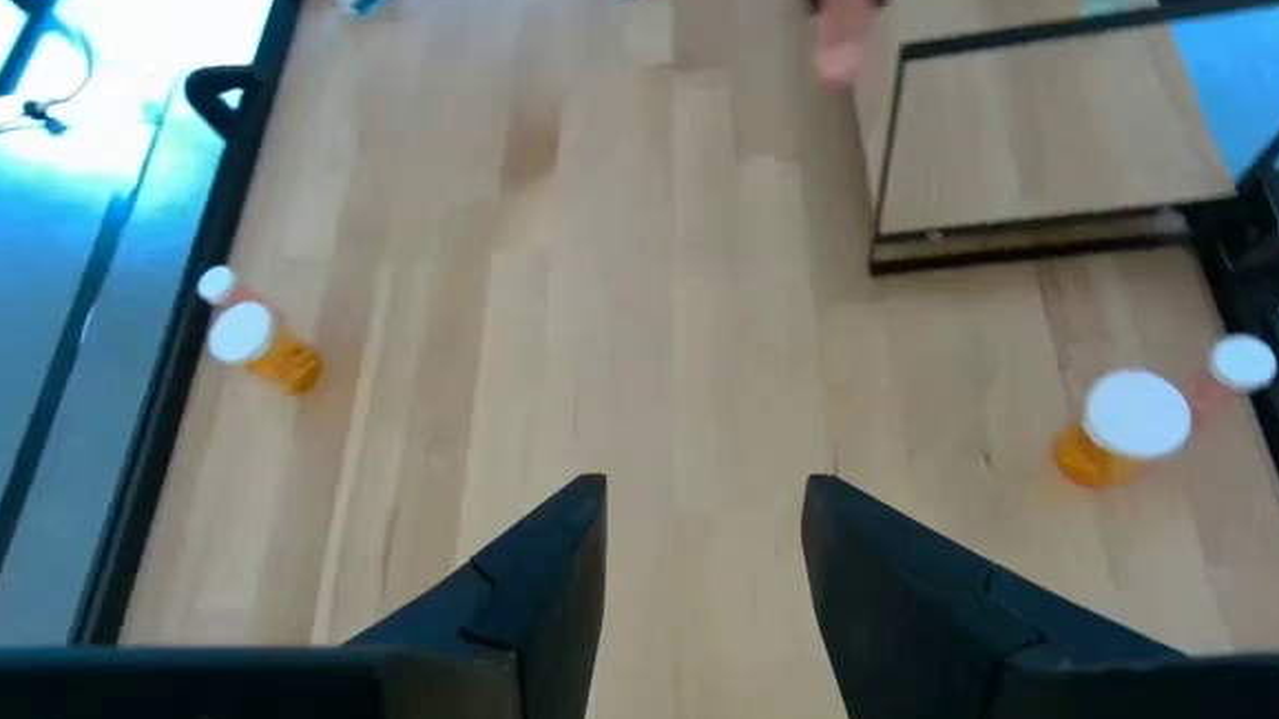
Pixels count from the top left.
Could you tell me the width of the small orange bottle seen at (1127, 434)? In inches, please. 1.8 in
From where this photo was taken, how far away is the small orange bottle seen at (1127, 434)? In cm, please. 34.5 cm
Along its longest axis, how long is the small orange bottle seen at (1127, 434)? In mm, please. 73 mm
